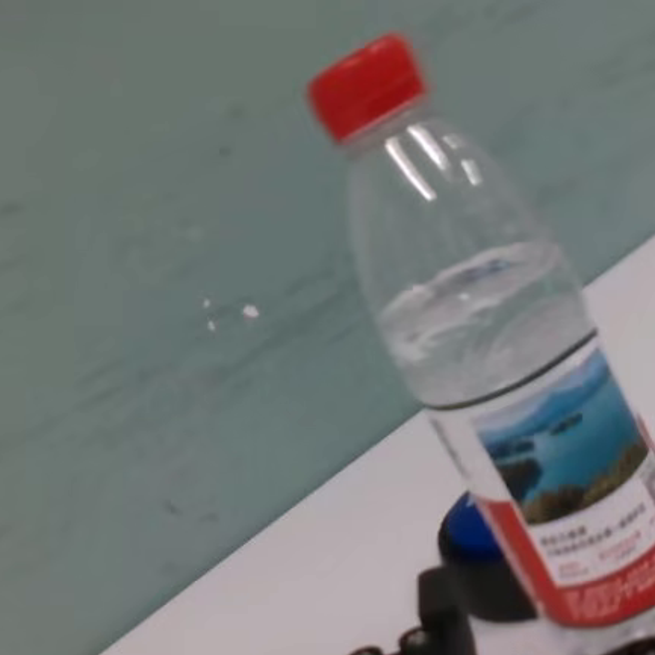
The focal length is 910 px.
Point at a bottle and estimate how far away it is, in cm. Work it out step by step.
Location: (471, 288)
Edge pixels: (416, 396), (584, 306)
Size in the image = √((584 − 416)² + (396 − 306)²) = 191 px
Physical size ≈ 5.8 cm
Distance = focal length × physical size / size in the image = 910 × 5.8 / 191 = 27.6 cm
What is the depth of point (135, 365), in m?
0.54
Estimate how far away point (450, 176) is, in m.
0.26
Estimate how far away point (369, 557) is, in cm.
49.0
